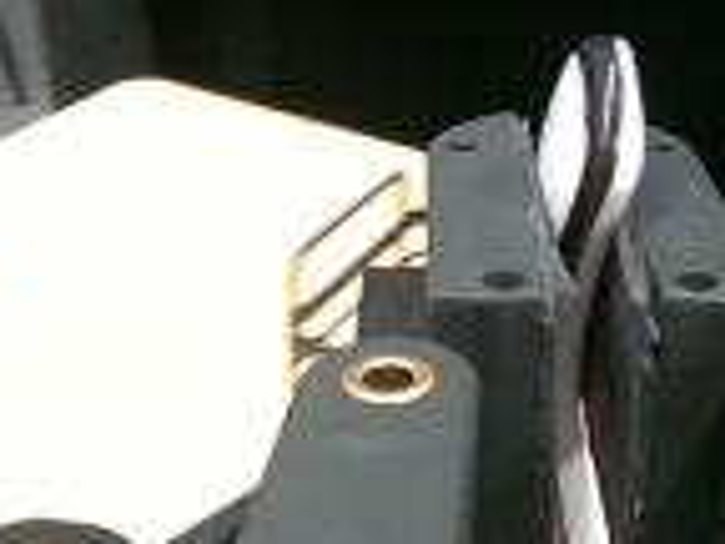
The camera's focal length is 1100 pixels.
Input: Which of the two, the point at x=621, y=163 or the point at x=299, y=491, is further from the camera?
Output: The point at x=621, y=163
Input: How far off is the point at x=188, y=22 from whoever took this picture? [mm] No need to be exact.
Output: About 1637 mm
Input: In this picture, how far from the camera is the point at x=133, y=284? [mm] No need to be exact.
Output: About 557 mm
